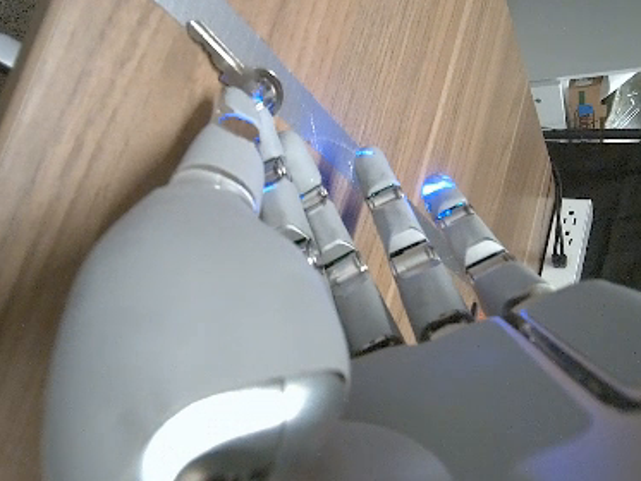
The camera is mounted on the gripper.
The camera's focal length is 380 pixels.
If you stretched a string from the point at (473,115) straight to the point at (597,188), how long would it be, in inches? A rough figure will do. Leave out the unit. 22
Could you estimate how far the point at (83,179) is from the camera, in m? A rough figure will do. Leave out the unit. 0.11
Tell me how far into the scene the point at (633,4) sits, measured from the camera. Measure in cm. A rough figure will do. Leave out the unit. 137
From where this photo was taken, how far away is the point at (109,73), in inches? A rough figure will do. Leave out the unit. 4
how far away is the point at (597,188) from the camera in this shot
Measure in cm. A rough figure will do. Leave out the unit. 75
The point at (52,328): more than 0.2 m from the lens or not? no
